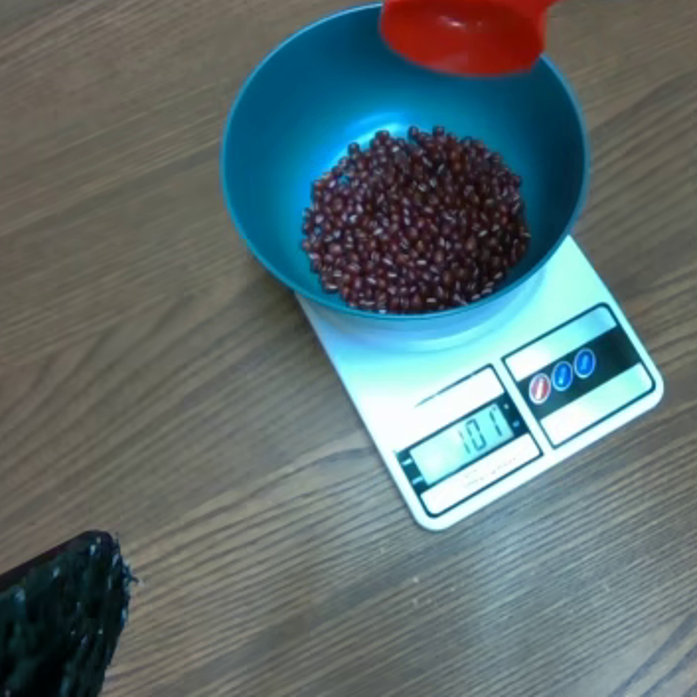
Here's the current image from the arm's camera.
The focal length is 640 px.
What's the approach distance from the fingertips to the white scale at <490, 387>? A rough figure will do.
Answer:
23 cm.
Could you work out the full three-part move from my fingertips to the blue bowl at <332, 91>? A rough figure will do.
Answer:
6 cm left, 4 cm up, 29 cm forward.
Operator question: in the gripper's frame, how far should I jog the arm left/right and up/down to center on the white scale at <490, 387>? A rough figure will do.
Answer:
3 cm right, 10 cm down.
